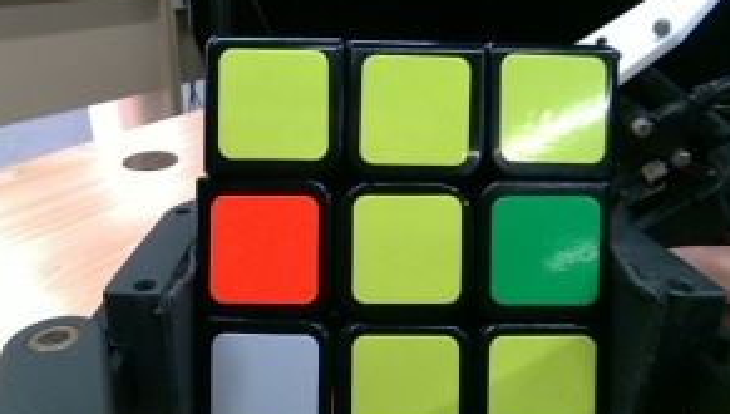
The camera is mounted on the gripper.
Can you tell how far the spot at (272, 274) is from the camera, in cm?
8.1 centimetres
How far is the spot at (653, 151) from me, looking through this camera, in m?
0.204 metres
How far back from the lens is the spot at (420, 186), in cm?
8.1 centimetres
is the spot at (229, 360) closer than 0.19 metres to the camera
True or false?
true
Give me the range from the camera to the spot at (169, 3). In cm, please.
175.7 centimetres
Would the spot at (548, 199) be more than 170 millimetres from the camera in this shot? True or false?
false
